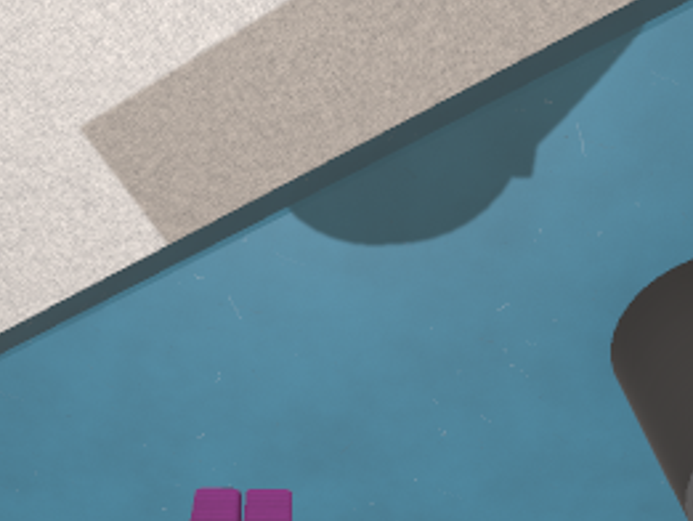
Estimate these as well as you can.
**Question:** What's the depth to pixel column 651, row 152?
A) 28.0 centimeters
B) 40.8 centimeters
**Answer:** A

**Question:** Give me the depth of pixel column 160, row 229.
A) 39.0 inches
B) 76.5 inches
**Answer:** A

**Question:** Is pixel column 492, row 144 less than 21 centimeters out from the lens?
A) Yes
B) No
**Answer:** B

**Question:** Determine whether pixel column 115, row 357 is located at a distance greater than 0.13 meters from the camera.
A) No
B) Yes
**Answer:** B

